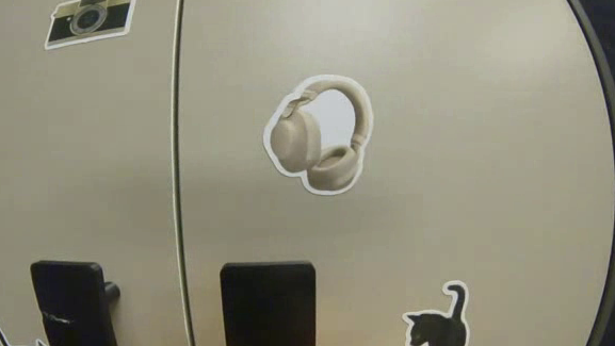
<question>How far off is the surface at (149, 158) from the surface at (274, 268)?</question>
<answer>~7.5 cm</answer>
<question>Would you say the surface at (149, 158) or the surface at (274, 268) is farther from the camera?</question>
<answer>the surface at (149, 158)</answer>
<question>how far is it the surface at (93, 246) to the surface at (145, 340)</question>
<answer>~5.3 cm</answer>
